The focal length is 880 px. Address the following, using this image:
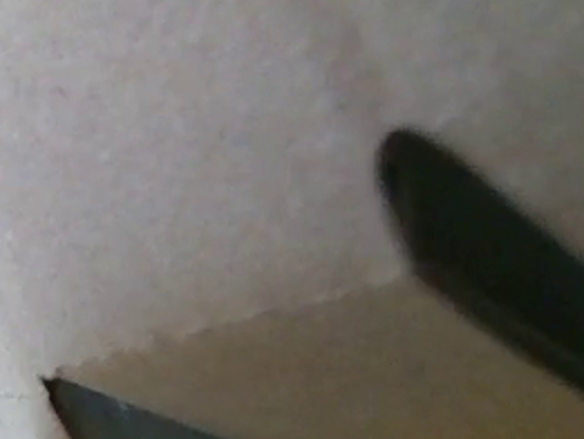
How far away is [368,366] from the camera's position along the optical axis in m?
0.072

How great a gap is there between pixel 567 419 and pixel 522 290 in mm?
11

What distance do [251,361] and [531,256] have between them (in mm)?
30

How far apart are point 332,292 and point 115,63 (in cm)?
2.5

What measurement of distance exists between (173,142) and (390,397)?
27 mm

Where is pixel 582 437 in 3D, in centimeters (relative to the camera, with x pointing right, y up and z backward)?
(2.0, -1.5, -6.6)

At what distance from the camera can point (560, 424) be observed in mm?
66

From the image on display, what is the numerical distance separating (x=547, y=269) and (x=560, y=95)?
0.013 m

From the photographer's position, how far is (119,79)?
0.233 ft

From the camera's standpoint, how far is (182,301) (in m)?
0.081

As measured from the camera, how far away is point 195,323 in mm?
81

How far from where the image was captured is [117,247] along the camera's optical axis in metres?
0.083

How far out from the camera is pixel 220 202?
71 millimetres

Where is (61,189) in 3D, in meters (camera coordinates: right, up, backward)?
(-0.023, 0.003, -0.085)

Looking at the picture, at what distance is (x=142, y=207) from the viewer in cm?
7.7

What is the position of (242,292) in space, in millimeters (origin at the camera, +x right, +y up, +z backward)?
(-4, -6, -75)

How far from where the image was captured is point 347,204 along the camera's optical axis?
6.4cm

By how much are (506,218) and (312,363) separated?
0.93 inches
